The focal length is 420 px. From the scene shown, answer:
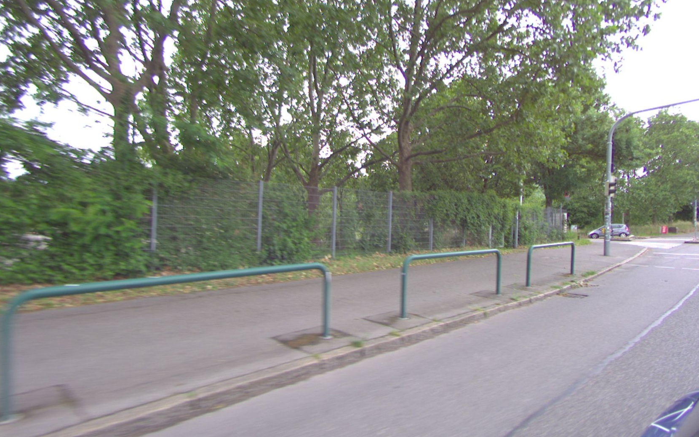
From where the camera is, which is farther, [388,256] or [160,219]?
[388,256]

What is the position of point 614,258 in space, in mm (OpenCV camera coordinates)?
(9384, 1382, 15363)

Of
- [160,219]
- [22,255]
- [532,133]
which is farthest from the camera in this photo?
[532,133]

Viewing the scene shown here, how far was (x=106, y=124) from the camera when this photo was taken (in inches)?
310

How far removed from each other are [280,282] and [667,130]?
62.6 metres

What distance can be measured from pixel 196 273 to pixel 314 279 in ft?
7.92

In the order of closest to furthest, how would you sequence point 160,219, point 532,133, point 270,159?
point 160,219
point 532,133
point 270,159

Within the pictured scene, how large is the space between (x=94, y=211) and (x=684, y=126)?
206ft

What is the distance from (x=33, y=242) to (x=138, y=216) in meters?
1.76

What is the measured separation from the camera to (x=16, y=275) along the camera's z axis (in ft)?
21.0

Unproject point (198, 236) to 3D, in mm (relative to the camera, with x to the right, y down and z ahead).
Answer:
(-3256, 367, 8835)

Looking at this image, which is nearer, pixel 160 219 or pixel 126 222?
pixel 126 222

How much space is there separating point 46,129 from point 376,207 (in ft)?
27.7

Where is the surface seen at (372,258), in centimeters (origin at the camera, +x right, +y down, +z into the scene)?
(65, 110, 1196)

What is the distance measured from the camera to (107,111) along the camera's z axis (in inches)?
305

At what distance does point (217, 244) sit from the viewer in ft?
29.5

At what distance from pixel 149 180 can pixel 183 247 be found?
65.8 inches

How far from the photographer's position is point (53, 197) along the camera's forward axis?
6.86 meters

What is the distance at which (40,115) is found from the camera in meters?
6.90

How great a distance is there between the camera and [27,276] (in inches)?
258

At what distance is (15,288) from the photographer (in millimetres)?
6390

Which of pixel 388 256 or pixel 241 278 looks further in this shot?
pixel 388 256

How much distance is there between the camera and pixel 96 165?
7443 mm
